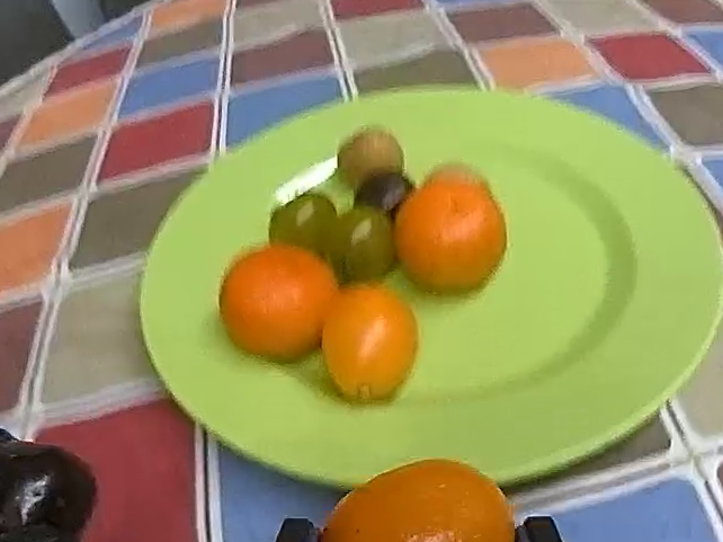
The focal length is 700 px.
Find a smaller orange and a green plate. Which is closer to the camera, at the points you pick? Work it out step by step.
Smaller orange: at (372, 332), depth ~ 20.9 cm
Green plate: at (597, 312), depth ~ 24.1 cm
Depths: 20.9 < 24.1
Closer to the camera: smaller orange
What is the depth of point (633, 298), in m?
0.236
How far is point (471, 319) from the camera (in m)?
0.246
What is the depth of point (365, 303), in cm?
21.4
